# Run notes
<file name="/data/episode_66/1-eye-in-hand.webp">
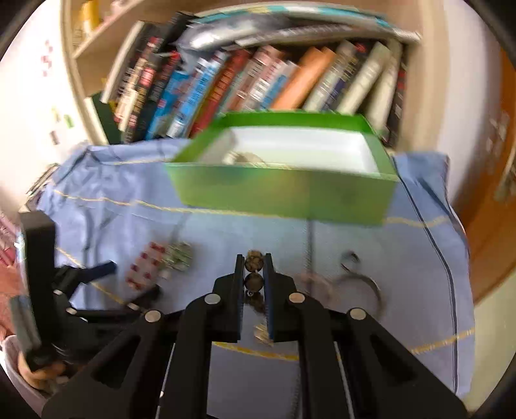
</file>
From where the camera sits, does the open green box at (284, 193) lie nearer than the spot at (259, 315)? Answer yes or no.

no

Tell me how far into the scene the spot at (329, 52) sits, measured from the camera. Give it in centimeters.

23.7 cm

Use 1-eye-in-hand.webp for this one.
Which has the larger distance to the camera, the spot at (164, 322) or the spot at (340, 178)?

the spot at (340, 178)

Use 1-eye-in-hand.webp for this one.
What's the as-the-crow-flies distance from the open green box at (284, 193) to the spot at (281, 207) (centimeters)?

2.2 cm

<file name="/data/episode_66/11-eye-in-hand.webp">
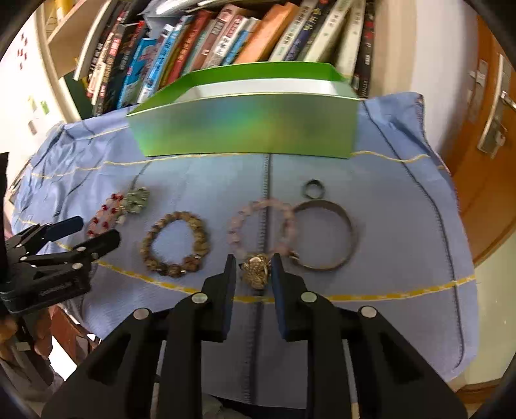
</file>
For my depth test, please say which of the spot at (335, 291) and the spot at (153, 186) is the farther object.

the spot at (153, 186)

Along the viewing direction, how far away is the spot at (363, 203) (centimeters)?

16.0 cm

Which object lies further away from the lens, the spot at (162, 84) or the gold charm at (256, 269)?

the spot at (162, 84)

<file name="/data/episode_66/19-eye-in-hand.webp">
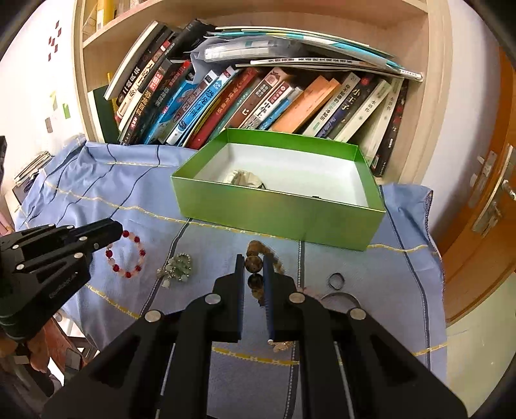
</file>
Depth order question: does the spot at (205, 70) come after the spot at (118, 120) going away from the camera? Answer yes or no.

no

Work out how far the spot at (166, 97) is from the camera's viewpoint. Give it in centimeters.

34.3 cm

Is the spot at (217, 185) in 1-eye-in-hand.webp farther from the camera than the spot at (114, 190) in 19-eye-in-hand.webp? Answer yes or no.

no

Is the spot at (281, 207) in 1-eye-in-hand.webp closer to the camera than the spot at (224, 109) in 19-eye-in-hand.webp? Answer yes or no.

yes

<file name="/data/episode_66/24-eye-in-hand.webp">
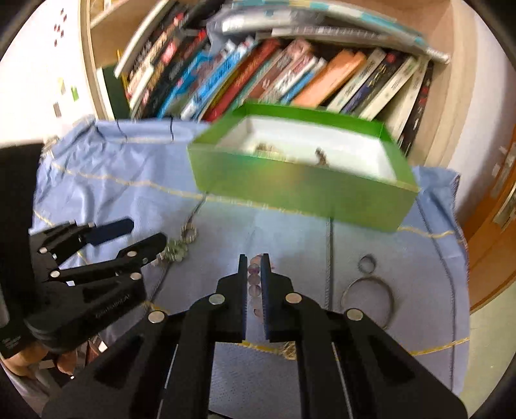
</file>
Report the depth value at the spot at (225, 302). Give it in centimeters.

7.8 cm

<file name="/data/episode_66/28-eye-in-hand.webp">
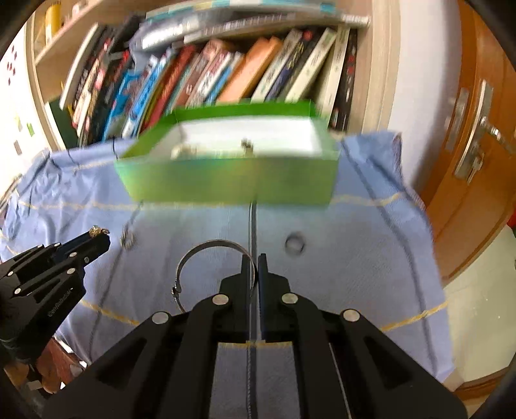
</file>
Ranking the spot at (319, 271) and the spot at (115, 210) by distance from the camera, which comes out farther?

the spot at (115, 210)

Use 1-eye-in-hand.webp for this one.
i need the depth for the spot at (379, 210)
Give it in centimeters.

19.3 cm

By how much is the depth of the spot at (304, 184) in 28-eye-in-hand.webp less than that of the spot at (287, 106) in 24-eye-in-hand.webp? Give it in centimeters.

12.4 cm

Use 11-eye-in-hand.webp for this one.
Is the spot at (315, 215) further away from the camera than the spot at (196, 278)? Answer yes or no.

yes

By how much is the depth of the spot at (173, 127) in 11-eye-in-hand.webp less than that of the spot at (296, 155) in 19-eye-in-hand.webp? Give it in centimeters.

18.1 cm

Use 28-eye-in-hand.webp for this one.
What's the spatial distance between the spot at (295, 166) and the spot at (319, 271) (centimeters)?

10.6 cm

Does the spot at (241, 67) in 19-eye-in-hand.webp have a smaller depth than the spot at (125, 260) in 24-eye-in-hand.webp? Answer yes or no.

no

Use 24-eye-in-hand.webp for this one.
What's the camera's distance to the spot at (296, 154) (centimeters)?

33.6 cm

